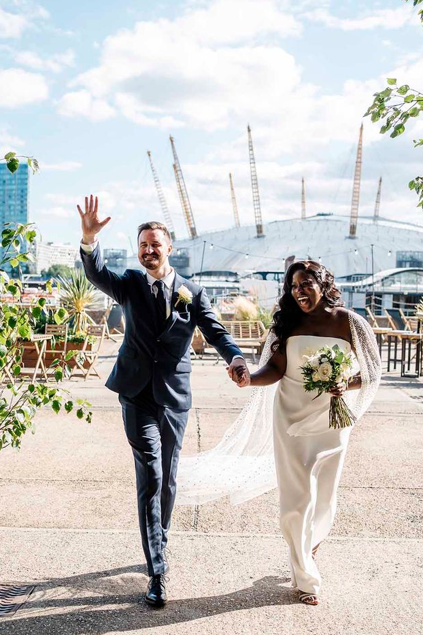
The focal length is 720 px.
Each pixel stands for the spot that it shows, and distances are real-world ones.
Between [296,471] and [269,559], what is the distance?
2.36 ft

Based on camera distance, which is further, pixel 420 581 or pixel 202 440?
pixel 202 440

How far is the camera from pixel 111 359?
54.2 ft

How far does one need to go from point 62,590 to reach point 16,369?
120cm

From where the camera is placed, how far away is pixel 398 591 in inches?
147

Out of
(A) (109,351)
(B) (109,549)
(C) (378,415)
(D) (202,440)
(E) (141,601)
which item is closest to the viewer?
(E) (141,601)

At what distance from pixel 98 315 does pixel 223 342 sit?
1895cm

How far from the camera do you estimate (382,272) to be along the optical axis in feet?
142

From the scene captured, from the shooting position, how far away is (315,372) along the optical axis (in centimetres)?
373

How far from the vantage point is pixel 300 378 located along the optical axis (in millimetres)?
3968

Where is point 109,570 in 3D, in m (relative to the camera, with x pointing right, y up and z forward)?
(-0.57, -1.41, 4.02)

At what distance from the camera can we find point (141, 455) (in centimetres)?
379

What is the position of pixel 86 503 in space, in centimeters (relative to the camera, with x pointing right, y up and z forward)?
(-92, -137, 530)

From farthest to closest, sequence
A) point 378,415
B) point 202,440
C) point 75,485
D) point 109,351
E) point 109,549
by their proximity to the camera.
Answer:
1. point 109,351
2. point 378,415
3. point 202,440
4. point 75,485
5. point 109,549

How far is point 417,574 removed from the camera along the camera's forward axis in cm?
400

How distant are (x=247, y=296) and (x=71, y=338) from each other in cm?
1760

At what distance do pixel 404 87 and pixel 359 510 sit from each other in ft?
10.4

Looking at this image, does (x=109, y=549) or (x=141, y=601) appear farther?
(x=109, y=549)

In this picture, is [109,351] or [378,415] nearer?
[378,415]

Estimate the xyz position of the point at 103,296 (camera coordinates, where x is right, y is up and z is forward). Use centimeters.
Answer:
(-393, 78, 2603)

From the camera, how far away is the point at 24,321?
357 cm

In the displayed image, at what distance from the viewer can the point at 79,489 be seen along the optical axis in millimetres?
5714

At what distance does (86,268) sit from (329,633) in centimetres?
218
